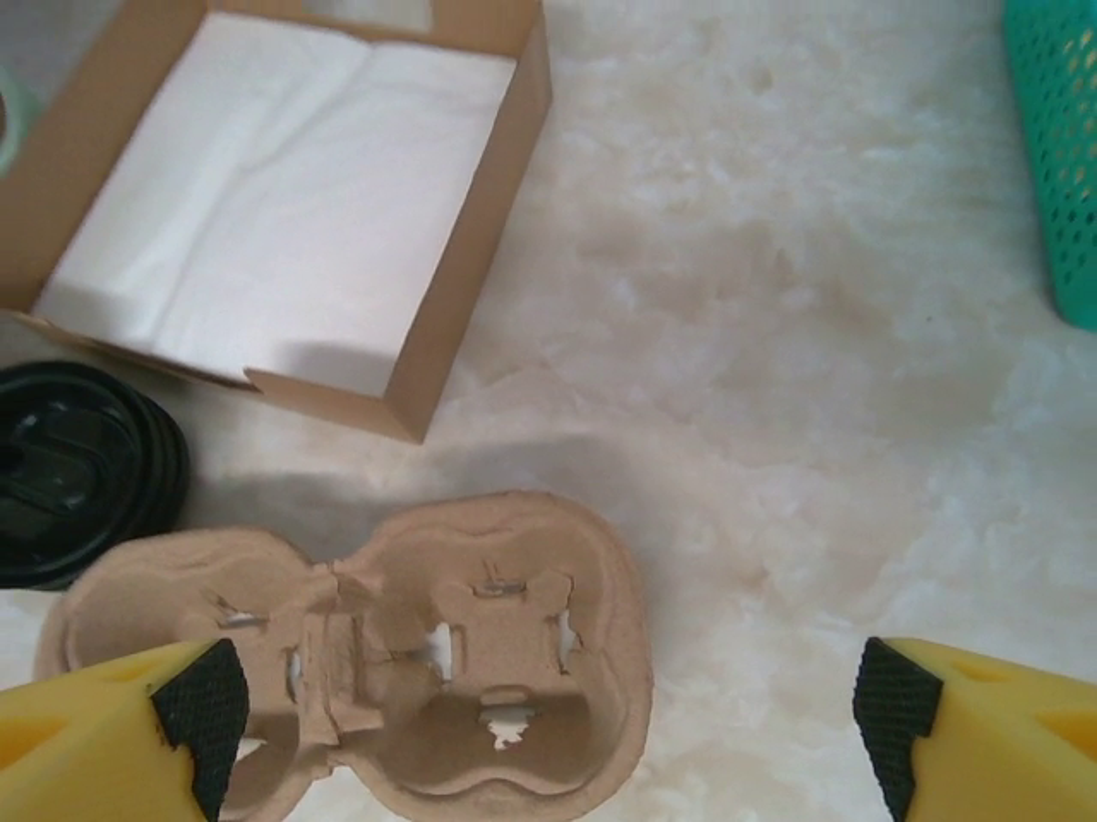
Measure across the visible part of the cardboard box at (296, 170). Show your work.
Real span ≈ 21.8 cm
Edge pixels: (58, 99), (501, 231)
Span in pixels = √((501 − 58)² + (231 − 99)²) = 462 px
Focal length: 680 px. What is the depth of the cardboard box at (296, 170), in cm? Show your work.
Depth = focal length × real span / span in pixels = 680 × 21.8 / 462 = 32.1 cm
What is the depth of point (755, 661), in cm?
25.9
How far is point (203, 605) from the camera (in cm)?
26.2
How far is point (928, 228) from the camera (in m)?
0.317
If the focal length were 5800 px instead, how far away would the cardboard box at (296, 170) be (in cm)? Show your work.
Depth = focal length × real span / span in pixels = 5800 × 21.8 / 462 = 273.7 cm
